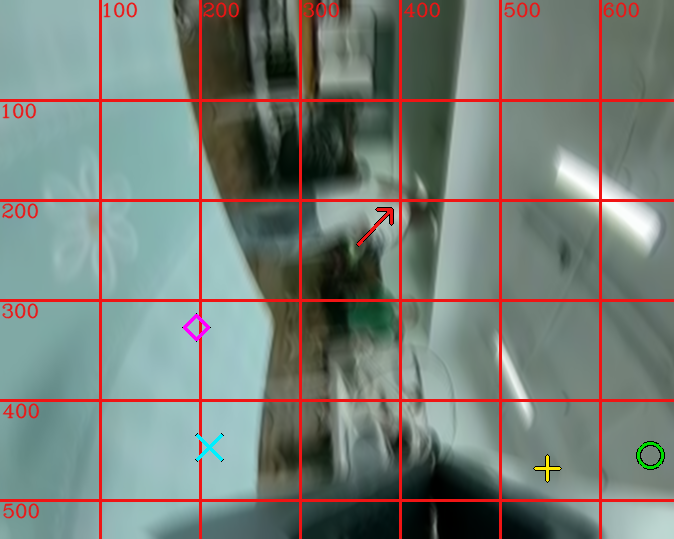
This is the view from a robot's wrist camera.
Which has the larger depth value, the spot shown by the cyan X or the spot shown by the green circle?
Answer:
spot shown by the green circle
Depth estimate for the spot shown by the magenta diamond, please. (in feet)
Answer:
1.8
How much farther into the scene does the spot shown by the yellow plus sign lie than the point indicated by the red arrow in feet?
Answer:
2.4
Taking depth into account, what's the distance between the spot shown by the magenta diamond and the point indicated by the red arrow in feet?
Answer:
5.9
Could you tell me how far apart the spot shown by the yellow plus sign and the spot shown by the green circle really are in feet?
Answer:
6.5
